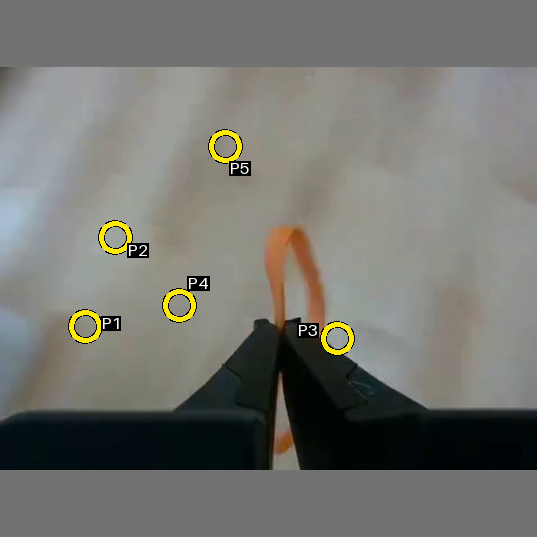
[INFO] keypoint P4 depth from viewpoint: 0.28 m
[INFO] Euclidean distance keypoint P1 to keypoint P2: 0.08 m
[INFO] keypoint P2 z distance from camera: 0.30 m
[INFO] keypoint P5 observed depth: 0.32 m
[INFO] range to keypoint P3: 0.27 m
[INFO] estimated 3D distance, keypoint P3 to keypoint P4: 0.12 m
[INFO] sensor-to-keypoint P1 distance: 0.28 m
